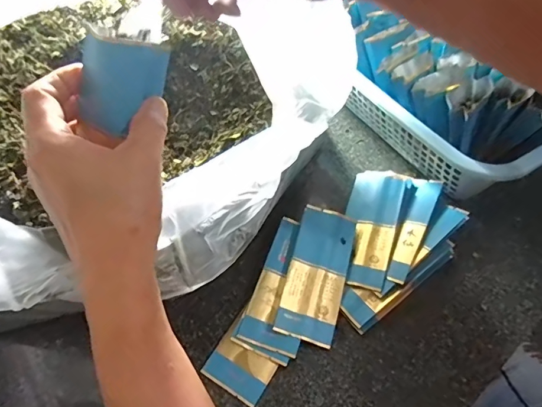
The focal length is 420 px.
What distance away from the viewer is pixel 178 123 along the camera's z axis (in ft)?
1.434

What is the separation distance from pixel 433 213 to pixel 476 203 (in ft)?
0.228

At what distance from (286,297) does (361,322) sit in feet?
0.239

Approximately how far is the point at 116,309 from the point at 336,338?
0.740ft

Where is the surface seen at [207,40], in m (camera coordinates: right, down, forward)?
(-0.064, -0.164, 0.426)

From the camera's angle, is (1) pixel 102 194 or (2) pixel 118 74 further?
(2) pixel 118 74

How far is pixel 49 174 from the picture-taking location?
0.752 ft

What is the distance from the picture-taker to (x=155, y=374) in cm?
22.6

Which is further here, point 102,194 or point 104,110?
point 104,110

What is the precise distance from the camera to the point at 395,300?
396 millimetres

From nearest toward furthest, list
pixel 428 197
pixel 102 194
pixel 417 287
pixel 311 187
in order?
1. pixel 102 194
2. pixel 417 287
3. pixel 428 197
4. pixel 311 187

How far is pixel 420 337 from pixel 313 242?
0.129 m

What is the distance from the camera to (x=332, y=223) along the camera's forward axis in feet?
1.395

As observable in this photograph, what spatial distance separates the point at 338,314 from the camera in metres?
0.391

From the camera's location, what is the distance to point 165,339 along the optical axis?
0.797 ft

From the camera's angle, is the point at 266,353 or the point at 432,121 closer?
the point at 266,353

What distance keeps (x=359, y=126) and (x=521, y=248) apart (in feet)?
0.759

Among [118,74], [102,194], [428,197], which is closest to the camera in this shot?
[102,194]

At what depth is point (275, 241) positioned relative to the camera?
0.422 meters

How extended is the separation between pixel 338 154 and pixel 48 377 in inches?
15.01

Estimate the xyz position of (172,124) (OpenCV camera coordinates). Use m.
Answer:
(-0.101, -0.081, 0.435)

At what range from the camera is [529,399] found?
45.8 centimetres

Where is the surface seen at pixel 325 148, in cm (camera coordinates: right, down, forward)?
(6.7, -6.7, 52.2)
